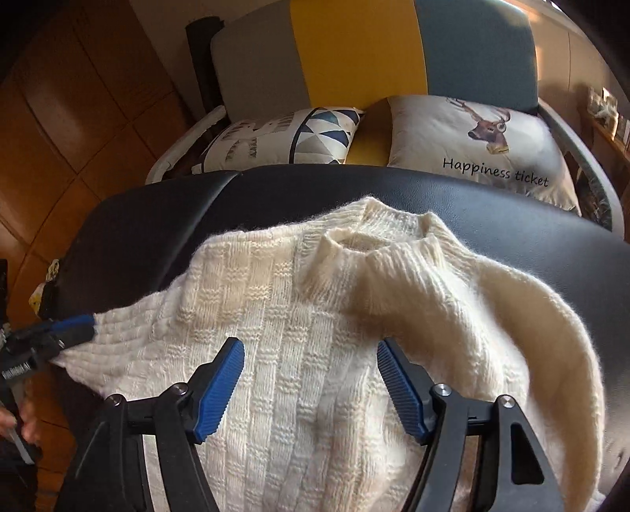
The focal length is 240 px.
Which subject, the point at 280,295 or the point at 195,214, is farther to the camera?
the point at 195,214

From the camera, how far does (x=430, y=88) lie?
0.468 meters

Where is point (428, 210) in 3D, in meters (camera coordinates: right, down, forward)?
(0.125, -0.069, 0.226)

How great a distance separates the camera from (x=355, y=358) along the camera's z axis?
14.8 centimetres

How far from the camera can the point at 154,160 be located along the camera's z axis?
990mm

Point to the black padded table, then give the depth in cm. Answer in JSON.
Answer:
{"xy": [512, 209], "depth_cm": 19.6}

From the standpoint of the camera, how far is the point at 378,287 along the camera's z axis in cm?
15.4

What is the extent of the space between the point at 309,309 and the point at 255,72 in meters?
0.864

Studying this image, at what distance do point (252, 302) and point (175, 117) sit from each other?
142.0 centimetres

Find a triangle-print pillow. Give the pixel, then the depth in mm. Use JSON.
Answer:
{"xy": [284, 138], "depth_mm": 542}

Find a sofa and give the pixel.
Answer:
(354, 51)

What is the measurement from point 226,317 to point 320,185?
19.3cm

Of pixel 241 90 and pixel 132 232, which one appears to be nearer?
pixel 132 232

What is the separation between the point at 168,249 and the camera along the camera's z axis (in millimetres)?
307

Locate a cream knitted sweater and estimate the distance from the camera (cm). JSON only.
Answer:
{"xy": [315, 284], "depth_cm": 18.1}

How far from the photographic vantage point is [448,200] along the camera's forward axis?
22.5cm

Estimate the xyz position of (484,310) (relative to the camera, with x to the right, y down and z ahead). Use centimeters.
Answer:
(11.7, 2.3, 13.0)

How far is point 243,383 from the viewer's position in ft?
0.521

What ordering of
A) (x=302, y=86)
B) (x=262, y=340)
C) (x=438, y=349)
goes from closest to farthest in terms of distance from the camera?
(x=438, y=349) → (x=262, y=340) → (x=302, y=86)

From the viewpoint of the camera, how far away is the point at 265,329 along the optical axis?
0.178 meters

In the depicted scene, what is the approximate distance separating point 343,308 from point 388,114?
65.6 cm

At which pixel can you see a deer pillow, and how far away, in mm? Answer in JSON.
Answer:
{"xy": [480, 138], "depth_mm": 368}
